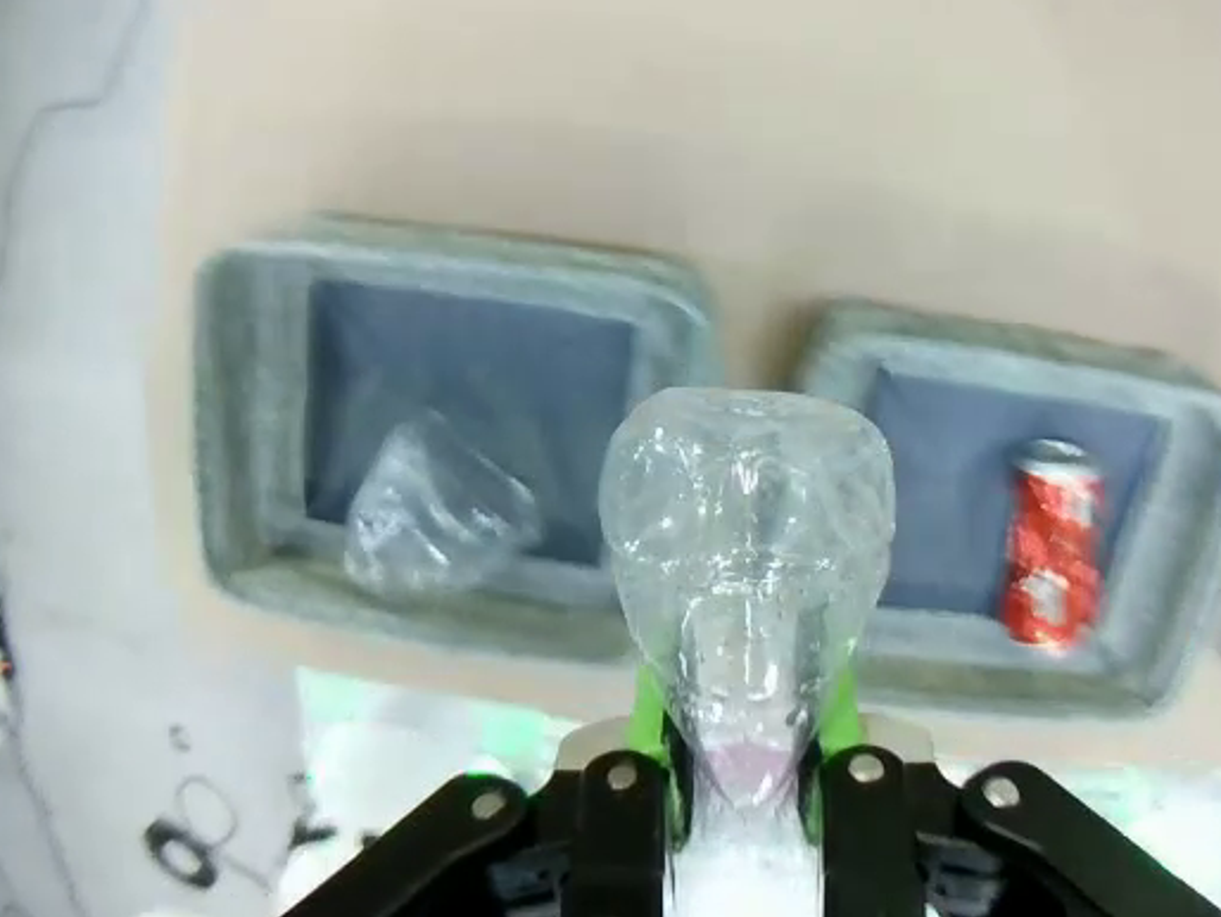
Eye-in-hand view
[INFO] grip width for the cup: 9.5 centimeters
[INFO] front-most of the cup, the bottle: the bottle
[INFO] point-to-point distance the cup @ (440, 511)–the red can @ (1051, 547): 36.1 centimeters
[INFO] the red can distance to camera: 48.6 centimeters
